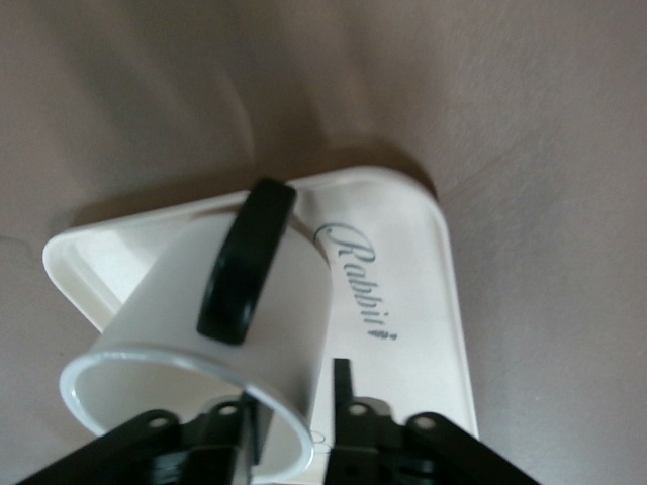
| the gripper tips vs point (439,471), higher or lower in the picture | higher |
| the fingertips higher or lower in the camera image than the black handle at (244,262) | lower |
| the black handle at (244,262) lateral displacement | left 1.4 cm |
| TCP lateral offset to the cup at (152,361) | left 4.0 cm |
